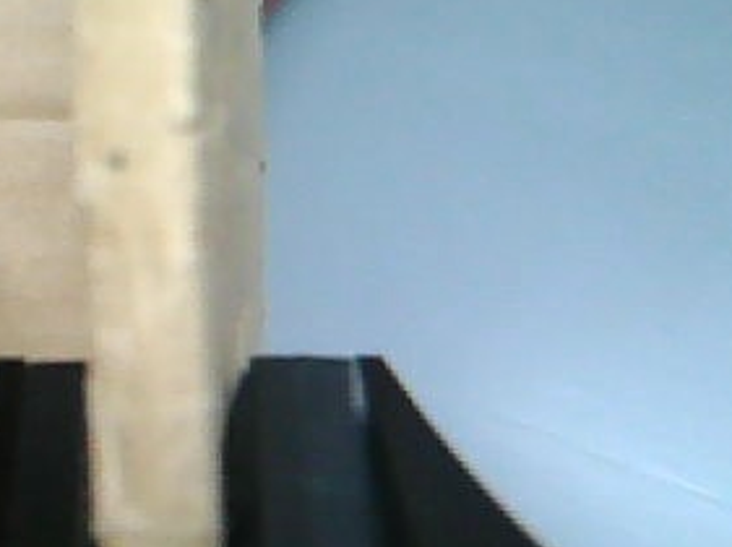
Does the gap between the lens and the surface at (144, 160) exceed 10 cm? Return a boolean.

False

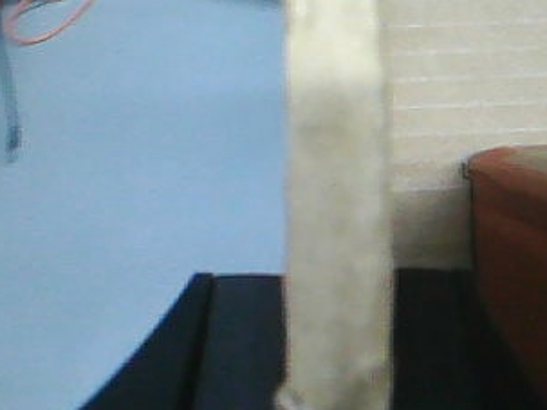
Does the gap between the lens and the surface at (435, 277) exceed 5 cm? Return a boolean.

True

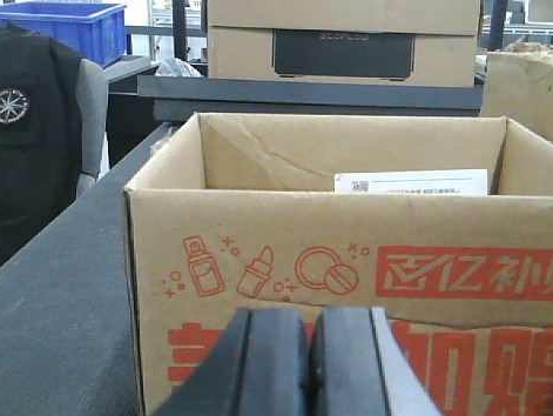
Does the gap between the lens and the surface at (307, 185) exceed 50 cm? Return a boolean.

False

